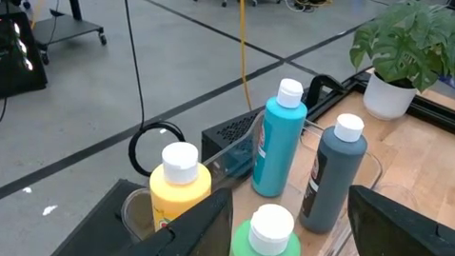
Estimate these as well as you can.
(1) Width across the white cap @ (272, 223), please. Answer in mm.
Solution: 27 mm
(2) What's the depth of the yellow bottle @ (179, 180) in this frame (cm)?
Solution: 23.4 cm
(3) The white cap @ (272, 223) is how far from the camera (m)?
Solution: 0.195 m
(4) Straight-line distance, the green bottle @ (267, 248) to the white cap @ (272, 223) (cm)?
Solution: 1.7 cm
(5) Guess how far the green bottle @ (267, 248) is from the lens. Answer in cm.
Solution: 19.6 cm
